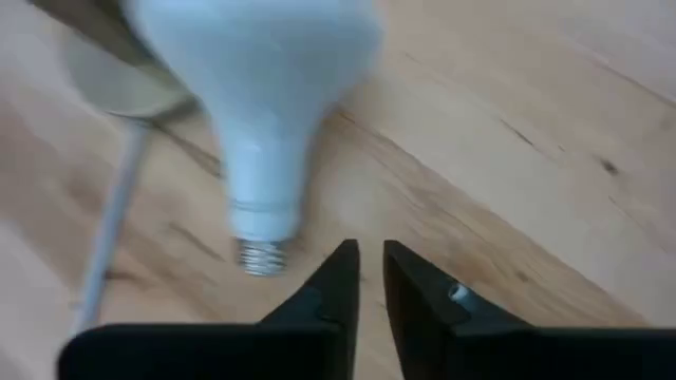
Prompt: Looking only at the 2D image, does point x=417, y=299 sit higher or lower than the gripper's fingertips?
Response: In the 2D image, point x=417, y=299 appears lower than the gripper's fingertips.

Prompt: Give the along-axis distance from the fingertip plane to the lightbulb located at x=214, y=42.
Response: Looks like 21 mm.

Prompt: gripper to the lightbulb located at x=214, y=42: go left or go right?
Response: It's left for the lightbulb located at x=214, y=42.

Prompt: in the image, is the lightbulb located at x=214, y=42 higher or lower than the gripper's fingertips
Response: In the image, the lightbulb located at x=214, y=42 appears higher than the gripper's fingertips.

